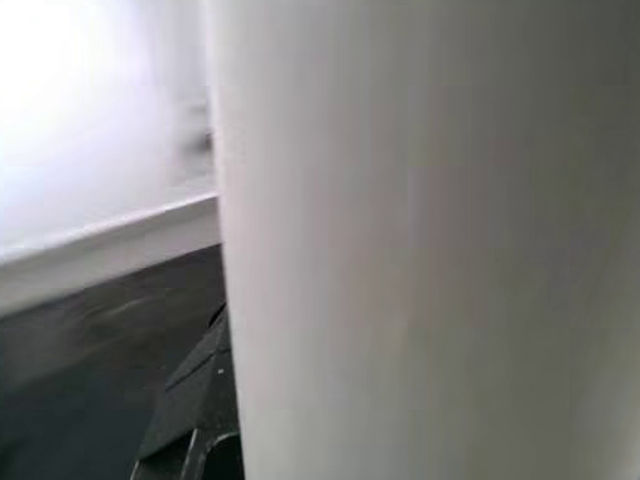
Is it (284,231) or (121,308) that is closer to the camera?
(284,231)

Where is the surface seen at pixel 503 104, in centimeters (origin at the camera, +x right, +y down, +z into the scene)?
(1.5, -1.1, 4.0)

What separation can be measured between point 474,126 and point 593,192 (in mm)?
12

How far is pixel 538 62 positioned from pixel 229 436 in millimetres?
52

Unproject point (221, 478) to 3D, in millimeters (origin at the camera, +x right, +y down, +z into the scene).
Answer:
(-12, 28, 62)

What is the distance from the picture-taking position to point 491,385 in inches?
2.07

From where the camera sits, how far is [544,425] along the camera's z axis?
2.18 inches

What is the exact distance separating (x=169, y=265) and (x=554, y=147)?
1.347 feet

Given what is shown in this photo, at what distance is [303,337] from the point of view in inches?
2.16

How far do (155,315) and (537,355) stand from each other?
35.9 centimetres

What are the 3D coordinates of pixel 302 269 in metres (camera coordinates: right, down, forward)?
(-0.002, 0.003, 0.051)

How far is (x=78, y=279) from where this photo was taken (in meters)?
0.400

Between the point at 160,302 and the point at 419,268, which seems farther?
the point at 160,302

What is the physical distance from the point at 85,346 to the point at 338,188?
35.0 centimetres

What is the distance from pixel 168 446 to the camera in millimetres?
64

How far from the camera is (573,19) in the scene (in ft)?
0.125

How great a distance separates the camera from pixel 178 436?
6.4 centimetres

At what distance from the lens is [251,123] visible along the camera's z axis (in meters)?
0.048

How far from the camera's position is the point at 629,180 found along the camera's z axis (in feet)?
0.143

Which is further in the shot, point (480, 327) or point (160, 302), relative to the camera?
point (160, 302)
